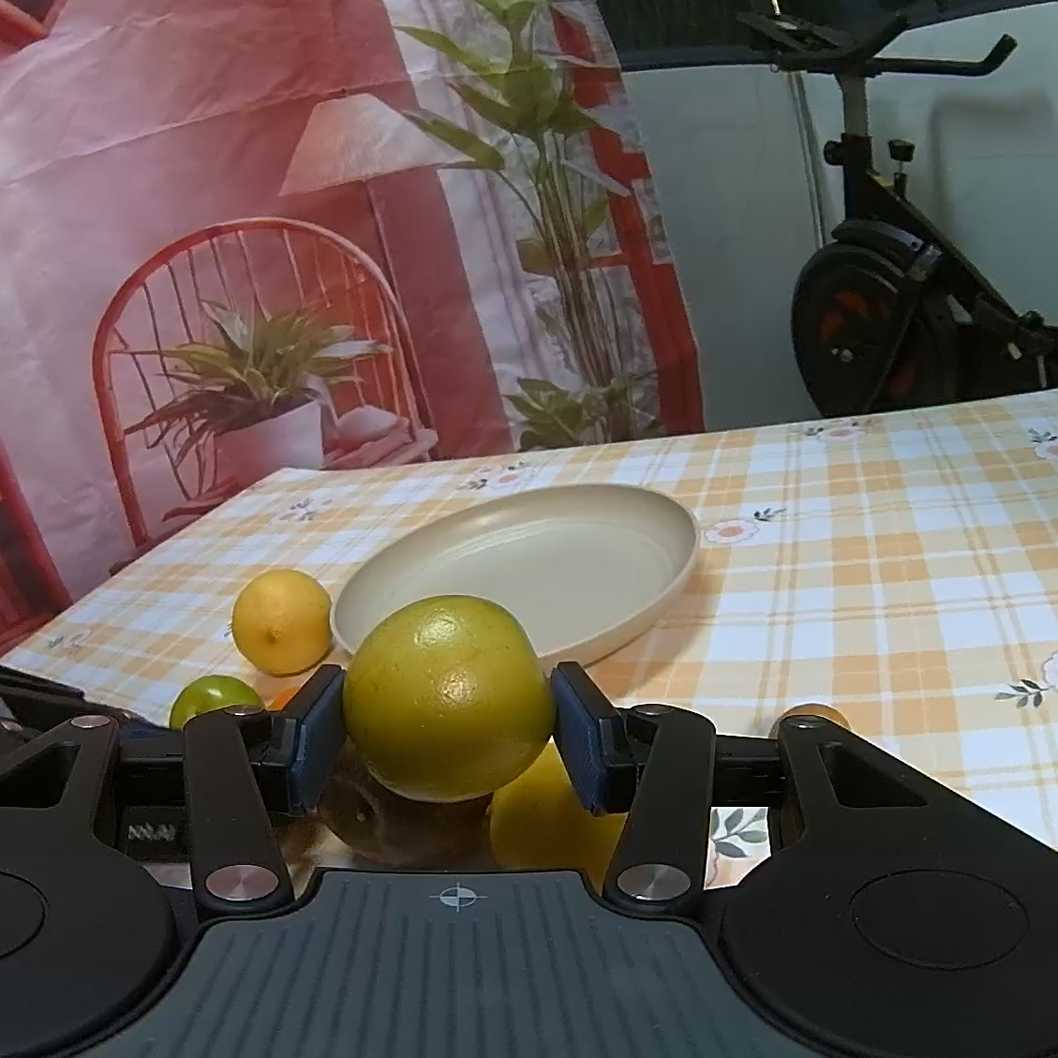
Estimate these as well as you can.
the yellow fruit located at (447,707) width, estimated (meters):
0.04
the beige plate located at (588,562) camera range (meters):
0.38
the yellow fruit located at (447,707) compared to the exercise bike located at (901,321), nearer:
yellow fruit
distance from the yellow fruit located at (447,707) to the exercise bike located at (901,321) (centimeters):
134
